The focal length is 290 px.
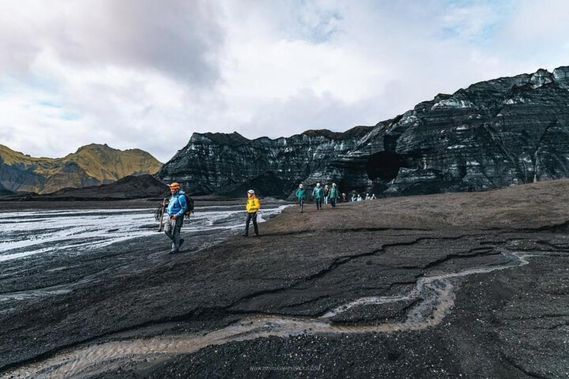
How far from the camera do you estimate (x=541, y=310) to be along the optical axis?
5.18 meters

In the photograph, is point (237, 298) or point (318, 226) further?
point (318, 226)

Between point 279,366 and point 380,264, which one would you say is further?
point 380,264

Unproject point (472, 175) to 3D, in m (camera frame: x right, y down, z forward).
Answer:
(44.10, -3.16, 68.81)

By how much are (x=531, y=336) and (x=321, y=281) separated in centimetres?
399

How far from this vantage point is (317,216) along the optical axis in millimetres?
21453

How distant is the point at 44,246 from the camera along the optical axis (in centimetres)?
1414

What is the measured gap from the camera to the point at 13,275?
28.9ft

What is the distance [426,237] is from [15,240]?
70.4 ft

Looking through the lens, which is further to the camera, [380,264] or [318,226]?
[318,226]

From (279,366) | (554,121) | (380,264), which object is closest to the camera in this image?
(279,366)

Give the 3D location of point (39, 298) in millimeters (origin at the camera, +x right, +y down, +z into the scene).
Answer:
(-5655, 2519, 6777)

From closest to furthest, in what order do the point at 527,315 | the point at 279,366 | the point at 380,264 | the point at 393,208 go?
the point at 279,366, the point at 527,315, the point at 380,264, the point at 393,208

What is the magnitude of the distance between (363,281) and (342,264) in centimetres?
149

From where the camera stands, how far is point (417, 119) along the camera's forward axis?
7931 cm

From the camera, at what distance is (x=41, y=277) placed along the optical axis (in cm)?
850

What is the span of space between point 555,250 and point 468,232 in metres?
3.99

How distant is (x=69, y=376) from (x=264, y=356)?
8.28 feet

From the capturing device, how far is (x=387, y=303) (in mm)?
5723

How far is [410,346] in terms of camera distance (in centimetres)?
414

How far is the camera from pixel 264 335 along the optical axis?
4.70m

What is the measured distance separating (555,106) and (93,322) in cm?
9477

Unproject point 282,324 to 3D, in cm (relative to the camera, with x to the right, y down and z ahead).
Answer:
(-4, 233, 508)
